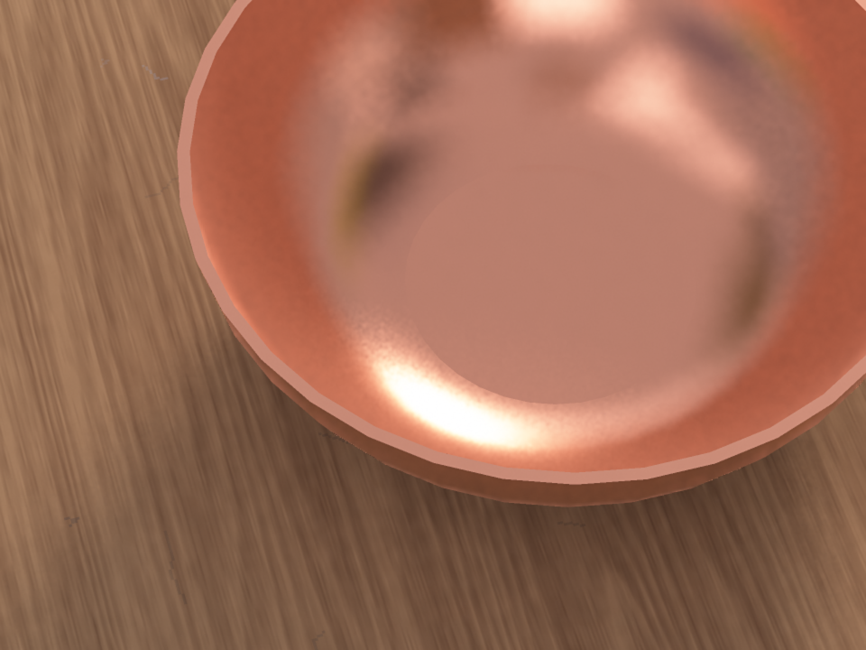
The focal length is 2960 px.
Input: Find the depth of the bowl located at (539, 229). Use cm.
Output: 74.7 cm
Input: how far away is the bowl located at (539, 229) from the spot at (573, 547)
Use cm.
Output: 9.0 cm
Input: Find the distance between the spot at (658, 309) and the camera. Use cm.
Output: 73.4 cm
Input: How far away does the spot at (795, 338) sit from the point where this was shot? Use cm.
Output: 71.7 cm
